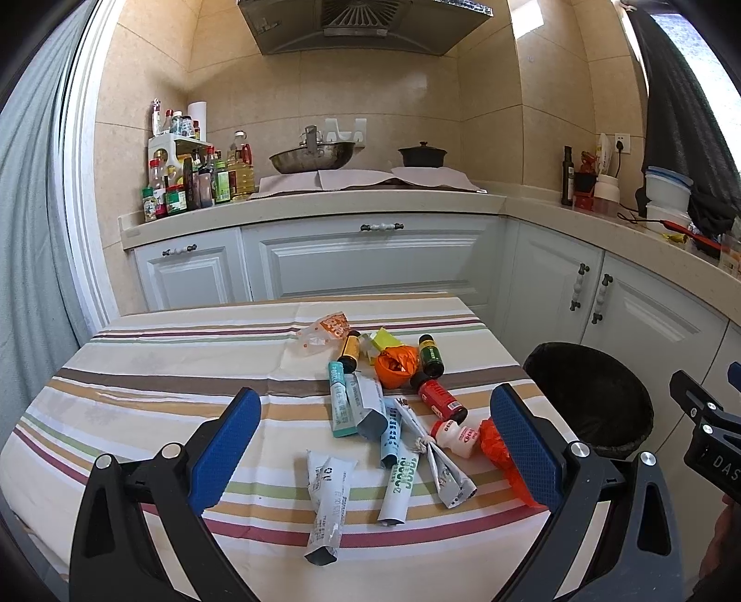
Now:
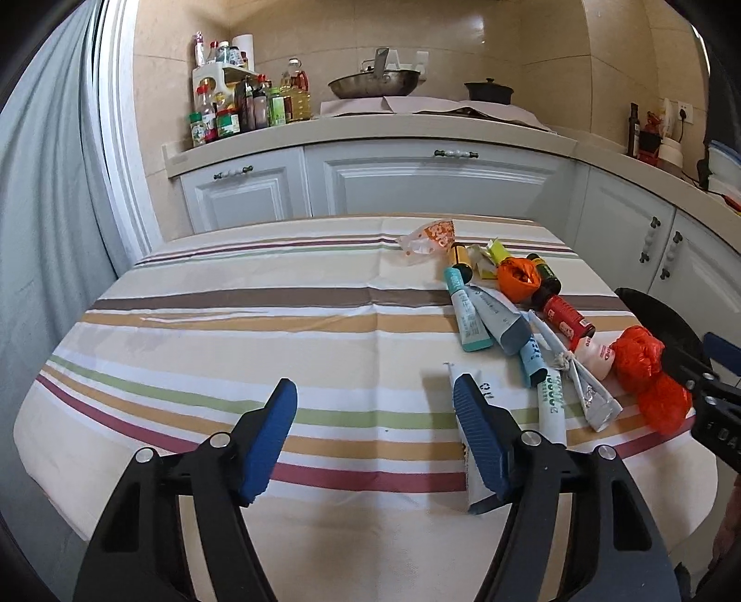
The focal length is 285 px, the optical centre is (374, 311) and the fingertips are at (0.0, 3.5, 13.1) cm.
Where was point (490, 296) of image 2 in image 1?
[359, 388]
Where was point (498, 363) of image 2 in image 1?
[362, 447]
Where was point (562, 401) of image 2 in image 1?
[411, 481]
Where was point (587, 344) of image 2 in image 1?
[446, 428]
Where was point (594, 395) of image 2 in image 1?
[448, 475]
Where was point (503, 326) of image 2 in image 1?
[359, 418]
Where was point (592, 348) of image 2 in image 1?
[451, 432]
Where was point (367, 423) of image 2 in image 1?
[248, 491]
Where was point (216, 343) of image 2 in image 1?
[154, 423]
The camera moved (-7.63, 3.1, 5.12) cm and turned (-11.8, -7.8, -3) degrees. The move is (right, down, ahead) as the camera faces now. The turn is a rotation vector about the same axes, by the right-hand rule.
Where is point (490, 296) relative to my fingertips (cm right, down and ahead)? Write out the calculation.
In image 1: (359, 388)
Lens distortion: too large to triangulate
Depth by eye ≈ 22.1 cm
Right of the camera ≈ 9.6 cm
Down from the camera ≈ -1.2 cm
Offset = (right, down, depth) - fingertips = (9.6, -1.2, 22.1) - (0.0, 3.5, 13.1) = (9.6, -4.7, 9.0) cm
If I closed now, would that point be between the fingertips? no
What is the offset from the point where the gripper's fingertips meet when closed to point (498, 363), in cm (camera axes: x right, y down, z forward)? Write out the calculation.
In image 1: (362, 447)
Lens distortion: too large to triangulate
Depth by eye ≈ 19.6 cm
Right of the camera ≈ 9.3 cm
Down from the camera ≈ 3.9 cm
Offset = (right, down, depth) - fingertips = (9.3, 3.9, 19.6) - (0.0, 3.5, 13.1) = (9.3, 0.4, 6.5) cm
If I closed now, would that point be between the fingertips? no
